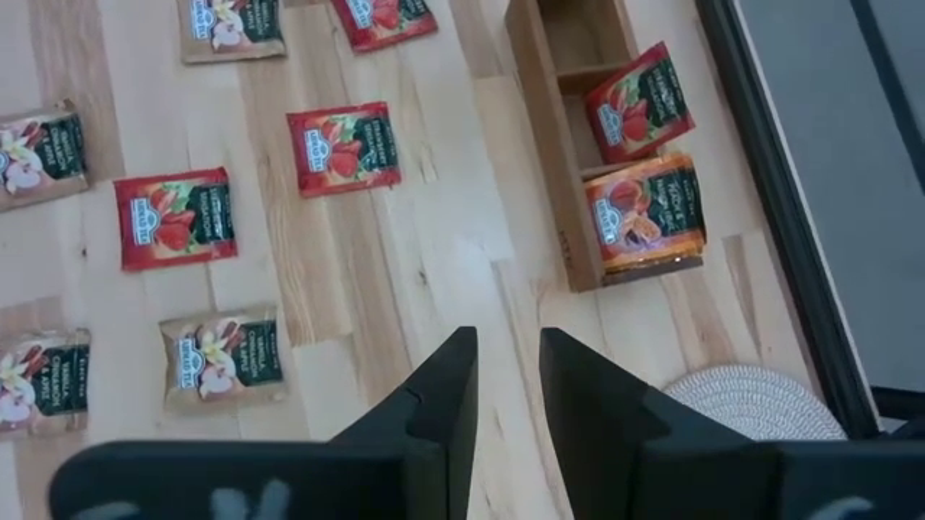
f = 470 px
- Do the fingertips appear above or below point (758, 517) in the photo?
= above
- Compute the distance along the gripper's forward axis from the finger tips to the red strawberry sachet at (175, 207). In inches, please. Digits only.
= 8.8
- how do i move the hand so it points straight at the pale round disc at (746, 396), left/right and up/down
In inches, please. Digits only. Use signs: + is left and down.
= -8.3, 6.8
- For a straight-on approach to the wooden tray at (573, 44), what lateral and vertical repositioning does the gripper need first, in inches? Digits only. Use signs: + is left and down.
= -3.1, -3.5
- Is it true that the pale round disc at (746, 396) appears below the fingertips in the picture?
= yes
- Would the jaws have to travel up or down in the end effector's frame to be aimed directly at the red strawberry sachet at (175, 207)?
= down
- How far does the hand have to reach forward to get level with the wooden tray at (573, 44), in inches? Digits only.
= 13.4
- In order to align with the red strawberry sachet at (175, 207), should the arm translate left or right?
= left
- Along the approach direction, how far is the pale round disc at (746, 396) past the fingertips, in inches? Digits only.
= 8.4
